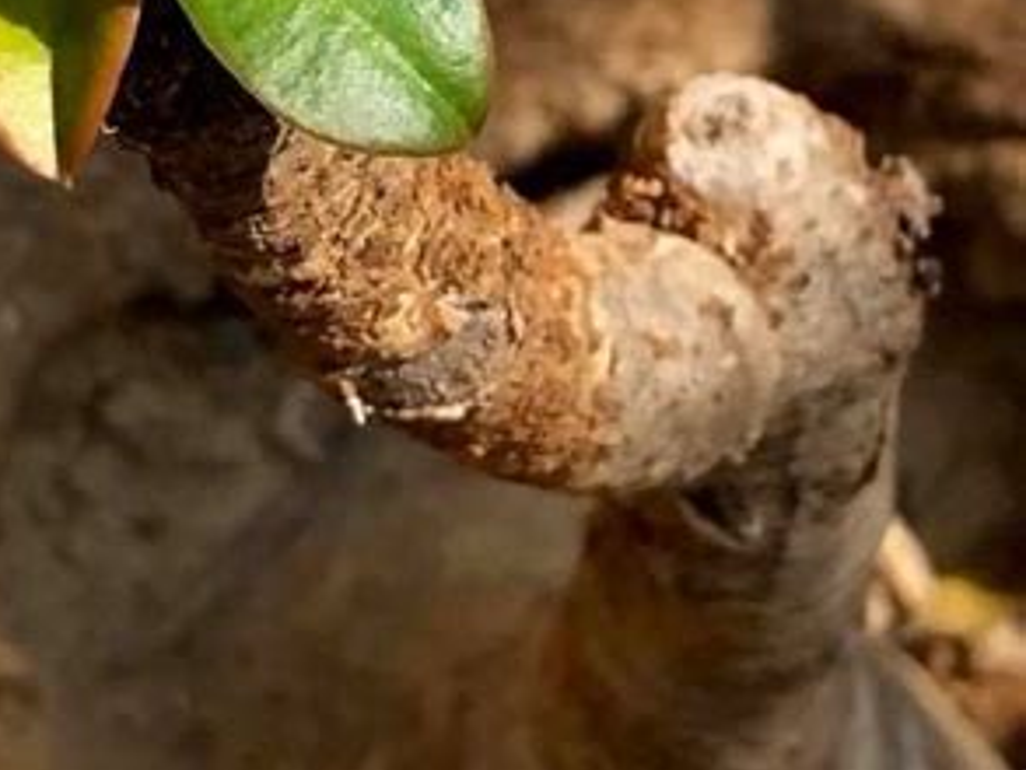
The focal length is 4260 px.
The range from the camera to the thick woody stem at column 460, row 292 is 26 cm.
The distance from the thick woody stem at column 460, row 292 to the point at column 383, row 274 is 1 cm.
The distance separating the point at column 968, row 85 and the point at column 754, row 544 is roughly 7 cm.
